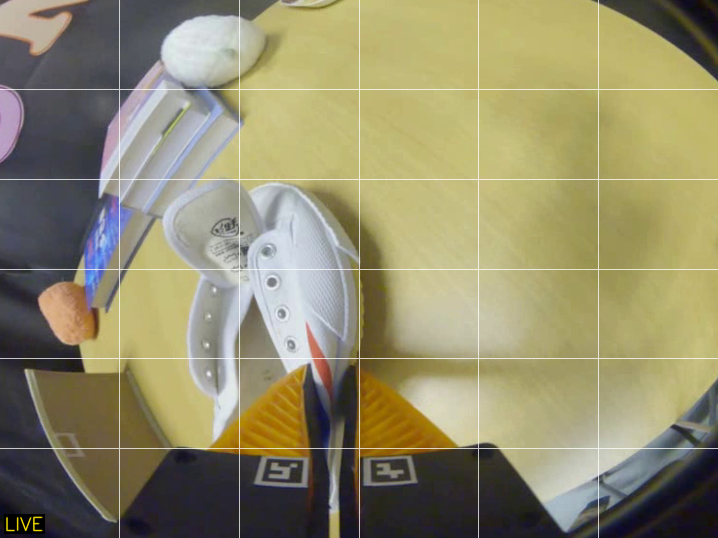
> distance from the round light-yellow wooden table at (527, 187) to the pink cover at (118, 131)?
51.3cm
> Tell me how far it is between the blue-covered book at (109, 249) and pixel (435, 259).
approx 49.9cm
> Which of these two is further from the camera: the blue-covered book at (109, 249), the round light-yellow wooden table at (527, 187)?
That's the blue-covered book.
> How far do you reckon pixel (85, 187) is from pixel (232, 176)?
Around 73.6cm, point to point.
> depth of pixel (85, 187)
Pixel (85, 187) sits about 61.5cm away.
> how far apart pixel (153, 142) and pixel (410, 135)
Approximately 29.1cm.
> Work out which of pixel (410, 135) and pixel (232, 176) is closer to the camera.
It looks like pixel (410, 135) is nearer.
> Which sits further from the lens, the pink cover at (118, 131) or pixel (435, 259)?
I'd go with the pink cover at (118, 131).
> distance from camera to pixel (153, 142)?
Depth: 27.9cm.
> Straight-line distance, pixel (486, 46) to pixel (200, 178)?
I get 35.5cm.
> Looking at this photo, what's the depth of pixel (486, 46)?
The camera is 18.6cm from pixel (486, 46).
